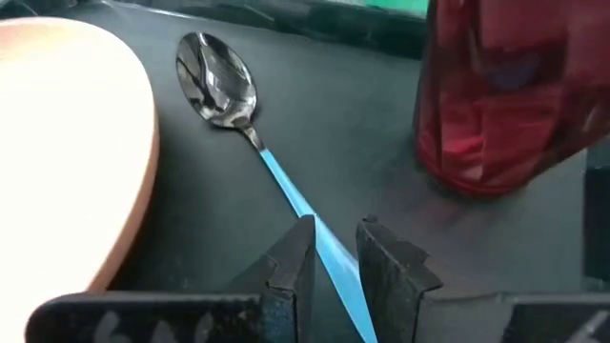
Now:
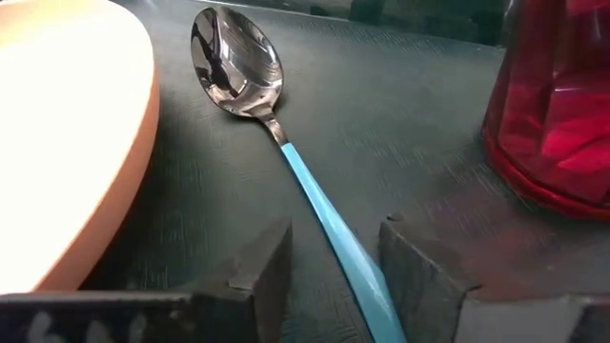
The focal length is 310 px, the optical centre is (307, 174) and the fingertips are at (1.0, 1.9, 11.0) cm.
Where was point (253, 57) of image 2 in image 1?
[234, 83]
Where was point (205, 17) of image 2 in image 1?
[191, 51]
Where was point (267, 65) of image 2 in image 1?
[244, 87]
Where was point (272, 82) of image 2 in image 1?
[248, 99]
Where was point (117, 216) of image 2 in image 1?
[138, 222]
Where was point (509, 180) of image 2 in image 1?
[430, 172]
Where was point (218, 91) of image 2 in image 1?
[207, 110]
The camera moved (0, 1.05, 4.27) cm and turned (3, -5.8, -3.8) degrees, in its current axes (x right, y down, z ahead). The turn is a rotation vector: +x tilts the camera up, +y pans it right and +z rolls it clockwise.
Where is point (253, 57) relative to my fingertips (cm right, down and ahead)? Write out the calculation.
Match in image 1: (234, 83)
Lens distortion: small
With the camera's turn undone = (234, 83) rotated by (-3, 5.8, 3.8) degrees = (273, 98)
Parallax in y = 98 - 57 = 41 px
Pixels from centre = 98 - 174 = -76 px
Depth = (focal length * move down - pixels from centre * move ahead) / parallax = (310 * 1.05 - (-76) * 4.27) / 41 = (325.5 - (-324.52)) / 41 = 650.02 / 41 = 15.9 cm
Right of the camera = (x - centre x) * depth / focal length = (253 - 307) * 15.9 / 310 = -2.8 cm
Down from the camera = (y - centre y) * depth / focal length = (57 - 174) * 15.9 / 310 = -6.0 cm
Offset = (right, down, depth) - fingertips = (-2.8, -6.0, 15.9) - (1.0, 1.9, 11.0) = (-3.8, -7.9, 4.9) cm
Would closing now pinch that exact spot? no
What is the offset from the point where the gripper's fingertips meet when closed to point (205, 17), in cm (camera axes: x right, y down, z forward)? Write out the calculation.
Match in image 1: (191, 51)
Lens distortion: small
With the camera's turn undone = (191, 51) rotated by (-3, 5.8, 3.8) degrees = (235, 67)
Parallax in y = 67 - 17 = 50 px
Pixels from centre = 67 - 174 = -107 px
Depth = (focal length * move down - pixels from centre * move ahead) / parallax = (310 * 1.05 - (-107) * 4.27) / 50 = (325.5 - (-456.89)) / 50 = 782.39 / 50 = 15.6 cm
Right of the camera = (x - centre x) * depth / focal length = (205 - 307) * 15.6 / 310 = -5.1 cm
Down from the camera = (y - centre y) * depth / focal length = (17 - 174) * 15.6 / 310 = -7.9 cm
Offset = (right, down, depth) - fingertips = (-5.1, -7.9, 15.6) - (1.0, 1.9, 11.0) = (-6.1, -9.8, 4.6) cm
Would closing now pinch that exact spot? no
